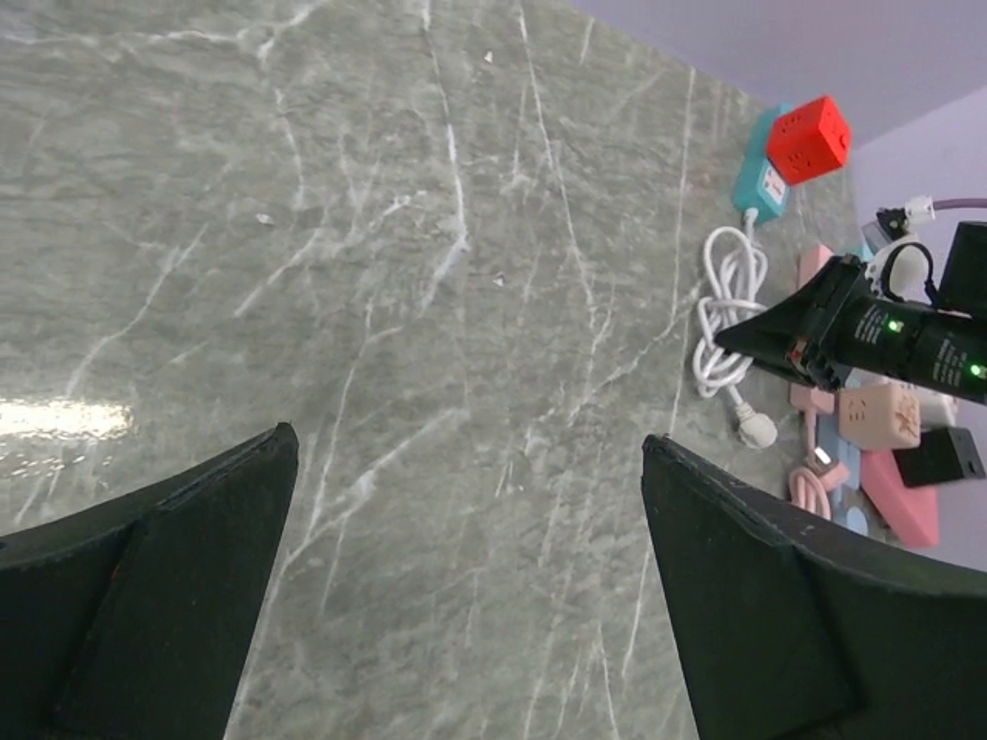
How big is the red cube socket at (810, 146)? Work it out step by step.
True size ~ 8.0 cm
Edges: (794, 109), (823, 174)
Size in pixels = sqrt((823 - 794)**2 + (174 - 109)**2) = 71 px
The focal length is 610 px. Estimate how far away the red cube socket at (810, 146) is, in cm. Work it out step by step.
Depth = focal length * true size / size in pixels = 610 * 8.0 / 71 = 68.7 cm
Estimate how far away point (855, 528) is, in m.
0.615
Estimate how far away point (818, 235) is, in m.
0.755
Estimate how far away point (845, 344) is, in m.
0.463
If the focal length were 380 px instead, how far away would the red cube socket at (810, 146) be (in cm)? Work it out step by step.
Depth = focal length * true size / size in pixels = 380 * 8.0 / 71 = 42.8 cm
